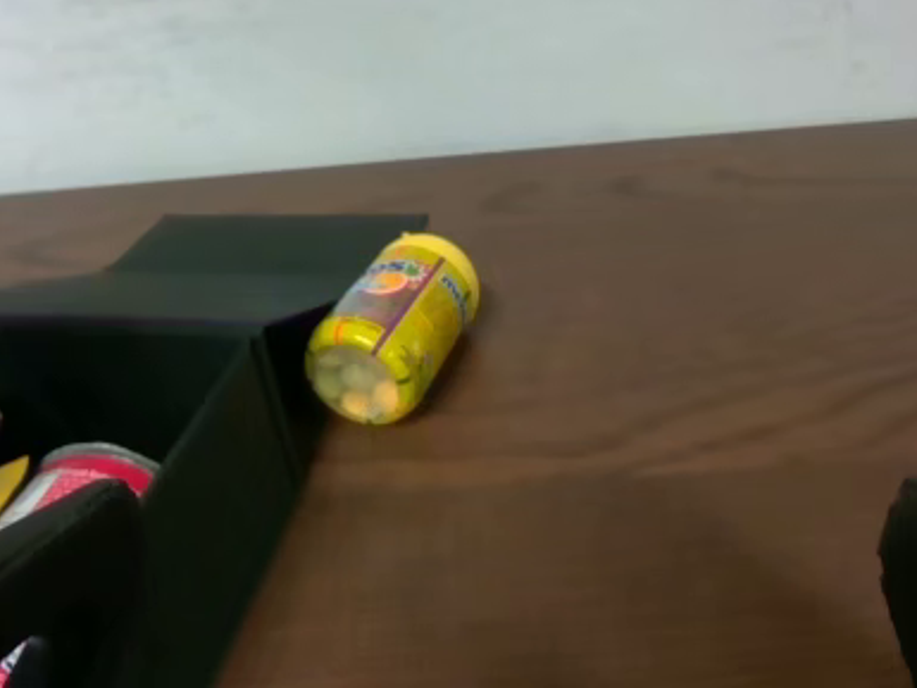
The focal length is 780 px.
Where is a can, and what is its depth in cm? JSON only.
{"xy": [401, 317], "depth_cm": 34.4}
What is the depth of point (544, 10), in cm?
58.4
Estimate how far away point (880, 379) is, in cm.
36.2
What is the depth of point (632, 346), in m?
0.399
